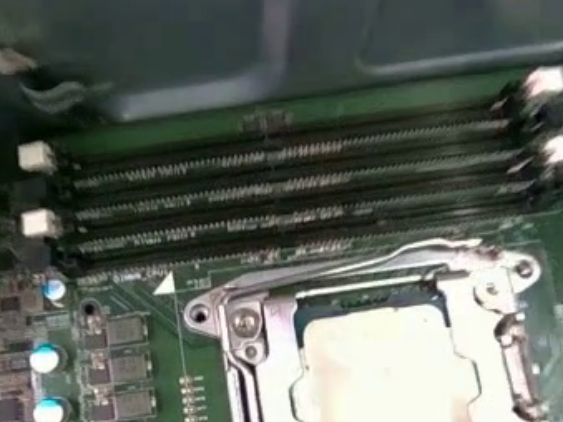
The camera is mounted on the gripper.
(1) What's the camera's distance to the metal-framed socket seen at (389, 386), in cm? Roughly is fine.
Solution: 18 cm
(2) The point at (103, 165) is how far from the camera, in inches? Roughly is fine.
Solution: 8 in
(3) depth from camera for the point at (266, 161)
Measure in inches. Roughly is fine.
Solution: 8 in
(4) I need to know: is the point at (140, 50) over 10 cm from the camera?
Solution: yes
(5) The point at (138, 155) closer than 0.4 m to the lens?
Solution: yes
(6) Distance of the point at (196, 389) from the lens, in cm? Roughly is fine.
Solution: 18 cm
